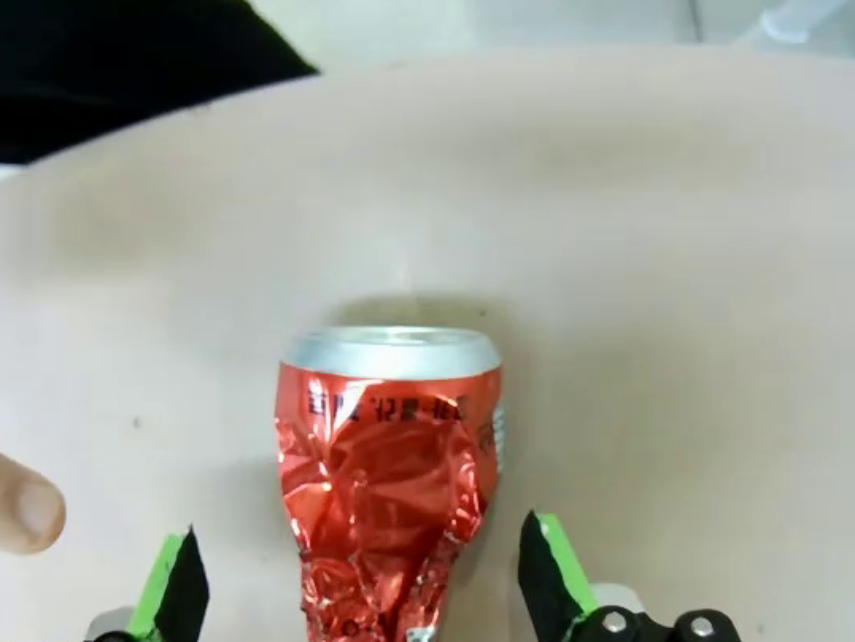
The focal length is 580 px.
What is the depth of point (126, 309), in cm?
17.7
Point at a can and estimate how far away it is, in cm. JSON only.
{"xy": [390, 429], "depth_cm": 12.0}
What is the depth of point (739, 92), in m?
0.12
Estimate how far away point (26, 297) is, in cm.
18.6
